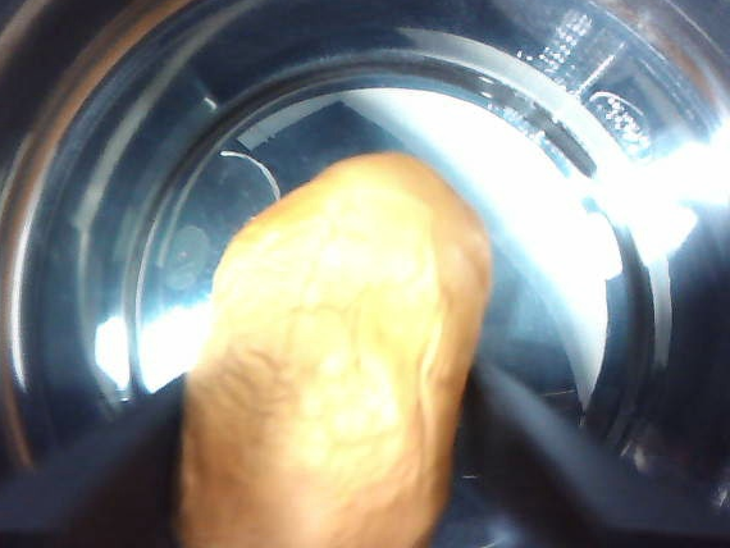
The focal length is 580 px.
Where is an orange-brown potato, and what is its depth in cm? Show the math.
Pixel: (327, 382)
Opposite edges: (211, 334), (462, 385)
Size in pixels = sqrt((462 - 211)**2 + (385 - 334)**2) = 256 px
True size ~ 4.3 cm
Distance = focal length * true size / size in pixels = 580 * 4.3 / 256 = 9.7 cm
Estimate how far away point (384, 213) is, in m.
0.097
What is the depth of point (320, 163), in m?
0.165
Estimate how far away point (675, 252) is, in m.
0.136
